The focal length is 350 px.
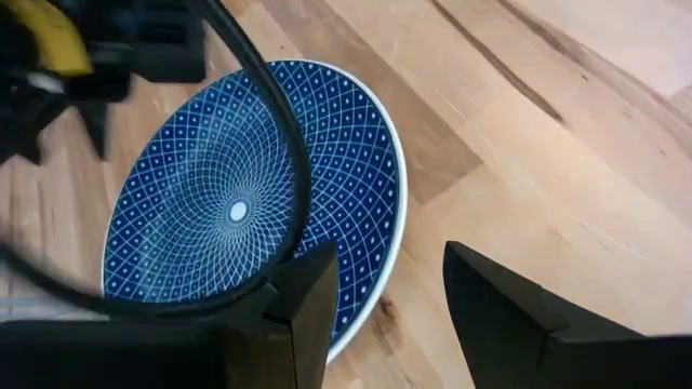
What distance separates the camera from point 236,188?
27.5 cm

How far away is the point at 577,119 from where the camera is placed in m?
0.200

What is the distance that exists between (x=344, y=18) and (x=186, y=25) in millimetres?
172

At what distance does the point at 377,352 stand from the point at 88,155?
39.6cm

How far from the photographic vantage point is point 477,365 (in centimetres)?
8.0

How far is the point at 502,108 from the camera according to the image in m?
0.220

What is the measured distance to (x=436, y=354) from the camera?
186 millimetres

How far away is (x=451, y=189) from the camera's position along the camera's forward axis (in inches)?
8.46

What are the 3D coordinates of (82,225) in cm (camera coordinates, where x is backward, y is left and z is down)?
(-35.1, 27.0, 2.8)

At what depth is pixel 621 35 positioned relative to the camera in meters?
0.207

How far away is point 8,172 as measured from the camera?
453 mm

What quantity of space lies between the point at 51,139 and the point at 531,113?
54.0 cm

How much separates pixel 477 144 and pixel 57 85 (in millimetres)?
210

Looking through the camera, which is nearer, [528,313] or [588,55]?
[528,313]

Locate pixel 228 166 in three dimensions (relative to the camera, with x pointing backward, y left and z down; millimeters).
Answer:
(-283, 97, -25)

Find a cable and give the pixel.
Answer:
(289, 129)

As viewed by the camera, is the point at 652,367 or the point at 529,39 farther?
the point at 529,39
